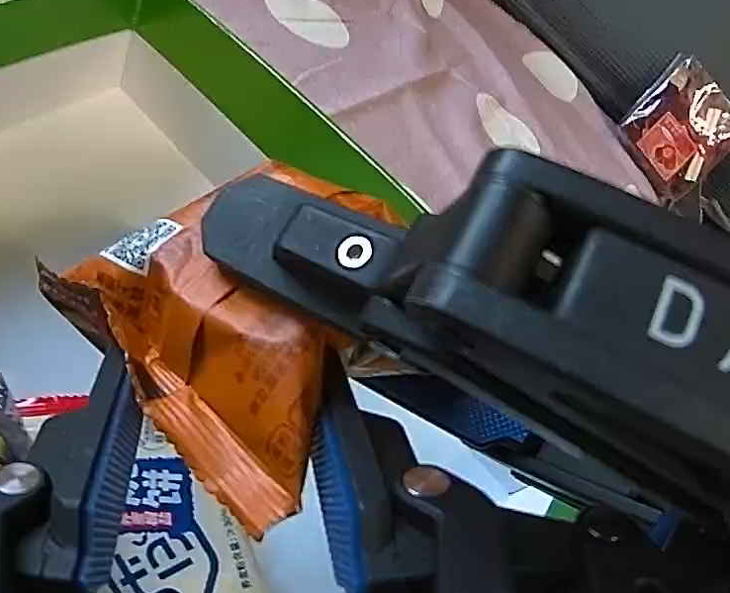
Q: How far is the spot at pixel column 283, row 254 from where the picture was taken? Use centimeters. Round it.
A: About 10cm from the camera.
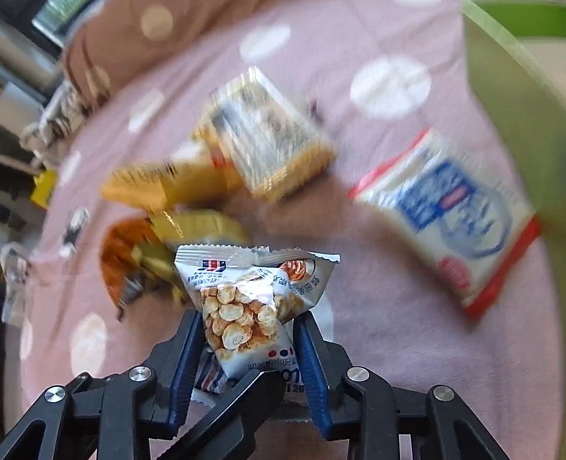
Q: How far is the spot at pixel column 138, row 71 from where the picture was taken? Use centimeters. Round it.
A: About 49cm from the camera.
